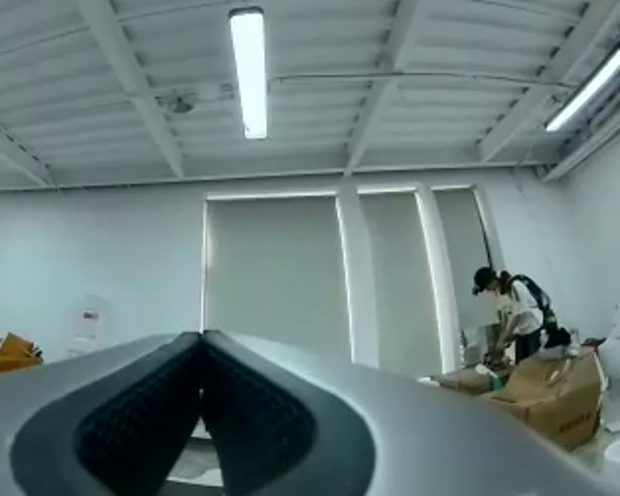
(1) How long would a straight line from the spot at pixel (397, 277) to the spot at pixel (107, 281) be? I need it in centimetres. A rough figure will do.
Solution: 323cm
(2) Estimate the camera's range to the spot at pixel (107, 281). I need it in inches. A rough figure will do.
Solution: 111in
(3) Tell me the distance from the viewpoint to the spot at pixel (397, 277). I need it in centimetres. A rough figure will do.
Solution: 350cm
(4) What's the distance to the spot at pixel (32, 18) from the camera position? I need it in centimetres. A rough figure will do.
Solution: 93cm
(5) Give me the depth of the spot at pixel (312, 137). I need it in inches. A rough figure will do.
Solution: 117in
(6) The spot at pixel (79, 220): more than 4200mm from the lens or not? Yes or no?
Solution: No
